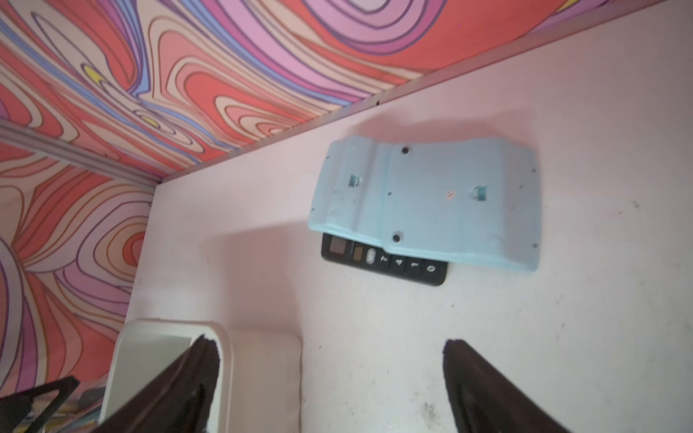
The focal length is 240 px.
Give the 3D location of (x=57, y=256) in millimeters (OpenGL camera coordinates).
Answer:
(-635, -87, -556)

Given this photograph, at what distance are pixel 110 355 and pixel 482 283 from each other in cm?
84.7

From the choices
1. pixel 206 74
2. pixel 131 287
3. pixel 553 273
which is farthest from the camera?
pixel 131 287

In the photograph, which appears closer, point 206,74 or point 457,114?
point 457,114

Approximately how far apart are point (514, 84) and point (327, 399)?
16.52 inches

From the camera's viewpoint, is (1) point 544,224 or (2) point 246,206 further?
(2) point 246,206

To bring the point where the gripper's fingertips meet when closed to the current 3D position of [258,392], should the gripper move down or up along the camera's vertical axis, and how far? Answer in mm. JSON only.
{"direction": "down", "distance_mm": 118}

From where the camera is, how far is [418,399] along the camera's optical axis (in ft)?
0.838

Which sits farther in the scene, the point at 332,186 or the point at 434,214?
the point at 332,186

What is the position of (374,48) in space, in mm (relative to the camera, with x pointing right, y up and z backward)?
(56, 219, -340)

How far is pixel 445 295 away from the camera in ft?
0.874

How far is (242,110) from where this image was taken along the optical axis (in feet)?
1.507

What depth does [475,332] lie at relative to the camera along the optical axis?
0.803 feet

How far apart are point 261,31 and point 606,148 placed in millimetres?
406

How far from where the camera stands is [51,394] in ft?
0.932

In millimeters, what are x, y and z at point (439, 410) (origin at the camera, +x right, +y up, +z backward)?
(106, -182, -244)

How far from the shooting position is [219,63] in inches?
14.68

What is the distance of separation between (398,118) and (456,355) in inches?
12.68

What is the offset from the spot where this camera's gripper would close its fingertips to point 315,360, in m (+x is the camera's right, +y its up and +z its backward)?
(-0.026, -0.130, -0.230)

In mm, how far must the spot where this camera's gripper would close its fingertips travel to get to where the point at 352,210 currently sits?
196

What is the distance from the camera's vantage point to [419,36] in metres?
0.322

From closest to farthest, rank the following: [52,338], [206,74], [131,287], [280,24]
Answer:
[280,24] → [206,74] → [52,338] → [131,287]

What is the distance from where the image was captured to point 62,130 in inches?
21.24

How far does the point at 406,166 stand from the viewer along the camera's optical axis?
271 mm

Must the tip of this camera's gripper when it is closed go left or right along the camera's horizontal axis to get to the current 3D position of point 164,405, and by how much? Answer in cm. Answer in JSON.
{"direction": "left", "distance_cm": 4.7}

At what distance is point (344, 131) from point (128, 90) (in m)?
0.388

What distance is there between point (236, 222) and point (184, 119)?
0.222 m
